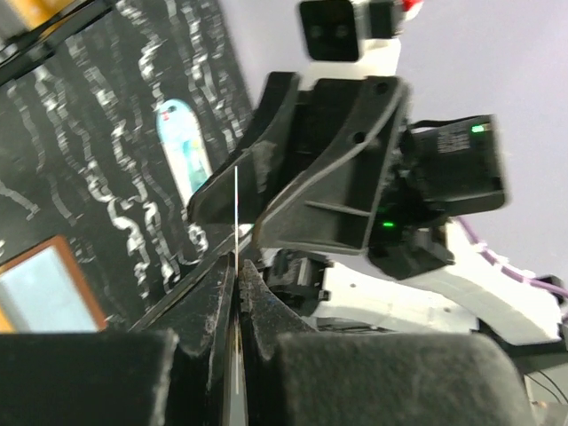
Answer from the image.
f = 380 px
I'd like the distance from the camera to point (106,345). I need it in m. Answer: It's 0.031 m away.
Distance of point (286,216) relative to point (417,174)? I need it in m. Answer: My estimate is 0.143 m.
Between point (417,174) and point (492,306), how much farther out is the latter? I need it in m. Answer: Roughly 0.130 m farther from the camera.
